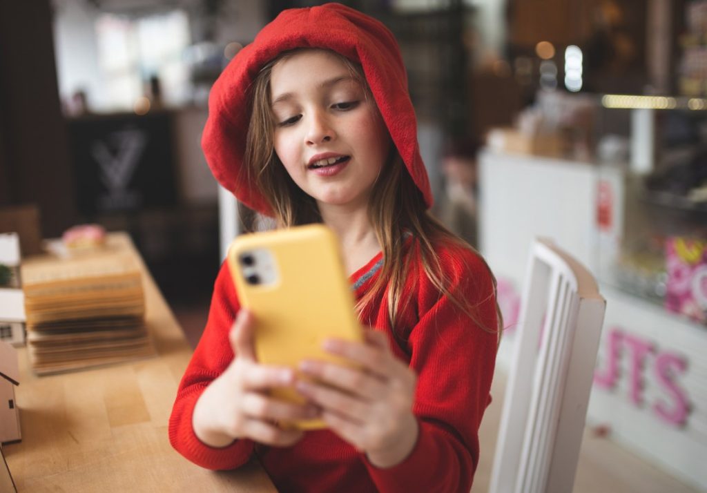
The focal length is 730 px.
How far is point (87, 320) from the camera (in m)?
1.309
